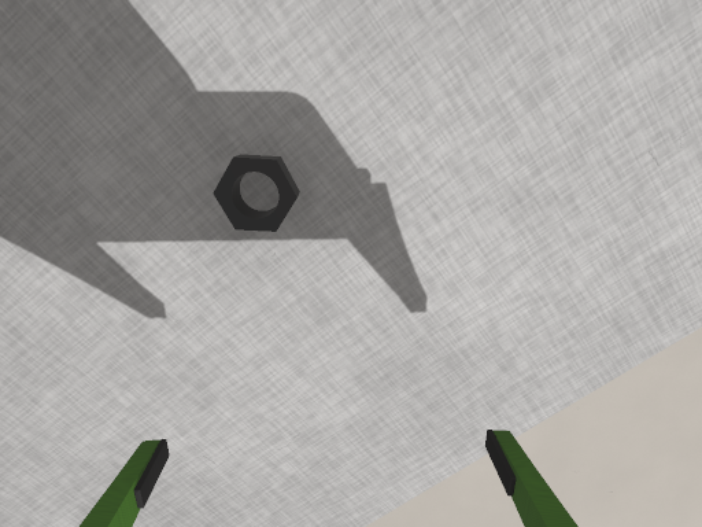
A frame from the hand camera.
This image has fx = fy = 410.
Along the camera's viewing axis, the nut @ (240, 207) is 15.1cm out.
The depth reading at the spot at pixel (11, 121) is 14.7cm.
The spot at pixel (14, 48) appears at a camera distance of 14.0cm.
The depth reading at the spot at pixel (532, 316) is 18.2cm.
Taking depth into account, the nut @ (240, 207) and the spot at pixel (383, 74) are 7.0cm apart.
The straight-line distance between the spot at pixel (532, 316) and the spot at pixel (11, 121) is 21.7cm.
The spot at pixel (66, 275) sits 16.7cm from the camera.
